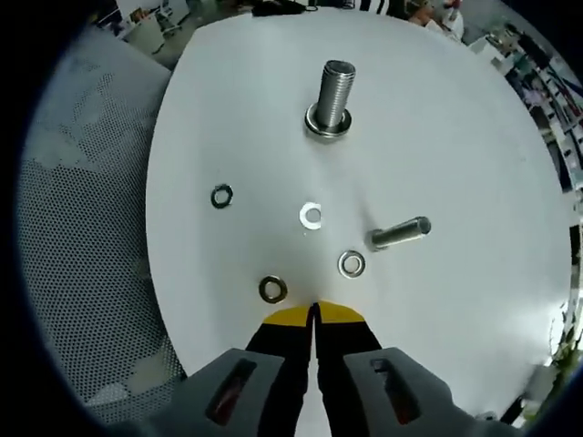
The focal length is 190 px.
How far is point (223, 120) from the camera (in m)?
0.15
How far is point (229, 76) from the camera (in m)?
0.17
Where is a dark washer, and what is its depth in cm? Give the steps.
Position in the image: (271, 289)
Edges: (266, 276), (279, 302)
Span in pixels = √((279 - 266)² + (302 - 276)²) = 29 px
True span ≈ 2.0 cm
Distance = focal length × true span / span in pixels = 190 × 2.0 / 29 = 13.1 cm
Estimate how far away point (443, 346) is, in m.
0.12
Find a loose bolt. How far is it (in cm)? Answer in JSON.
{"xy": [399, 234], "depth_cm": 9.5}
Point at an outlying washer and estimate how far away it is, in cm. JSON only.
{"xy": [221, 195], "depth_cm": 13.8}
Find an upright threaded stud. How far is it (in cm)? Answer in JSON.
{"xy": [332, 86], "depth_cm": 9.8}
